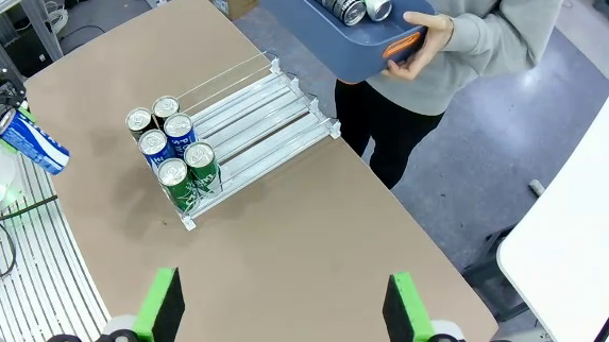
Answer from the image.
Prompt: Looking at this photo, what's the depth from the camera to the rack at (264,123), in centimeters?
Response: Looks like 82.6 cm.

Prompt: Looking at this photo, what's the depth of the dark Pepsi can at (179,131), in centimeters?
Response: Looks like 65.7 cm.

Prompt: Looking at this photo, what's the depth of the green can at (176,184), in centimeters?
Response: Looks like 61.6 cm.

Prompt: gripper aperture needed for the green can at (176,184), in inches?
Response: 1.9 in, roughly.

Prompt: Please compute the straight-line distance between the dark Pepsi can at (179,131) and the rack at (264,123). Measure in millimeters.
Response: That's roughly 226 mm.

